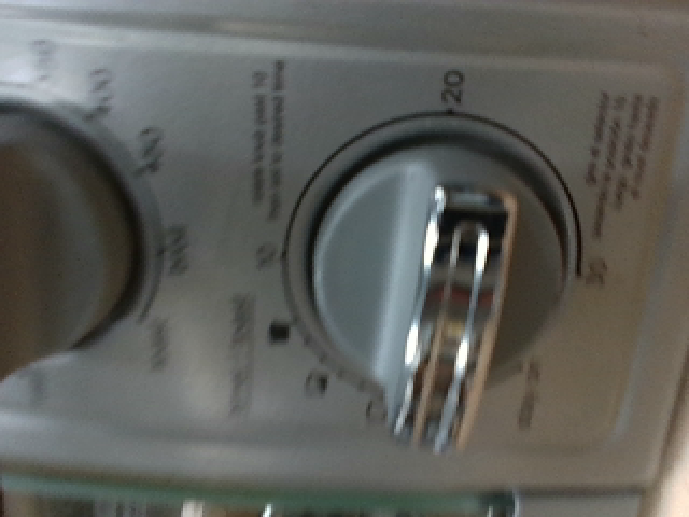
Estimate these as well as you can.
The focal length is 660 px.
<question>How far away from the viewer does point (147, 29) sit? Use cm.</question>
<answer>8.7 cm</answer>
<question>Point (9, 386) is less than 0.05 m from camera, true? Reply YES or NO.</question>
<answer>NO</answer>
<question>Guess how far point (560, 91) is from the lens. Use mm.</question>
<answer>90 mm</answer>
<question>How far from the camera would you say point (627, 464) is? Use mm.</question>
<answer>110 mm</answer>
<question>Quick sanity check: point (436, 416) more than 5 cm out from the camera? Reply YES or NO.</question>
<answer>YES</answer>
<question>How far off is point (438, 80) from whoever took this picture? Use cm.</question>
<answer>8.9 cm</answer>
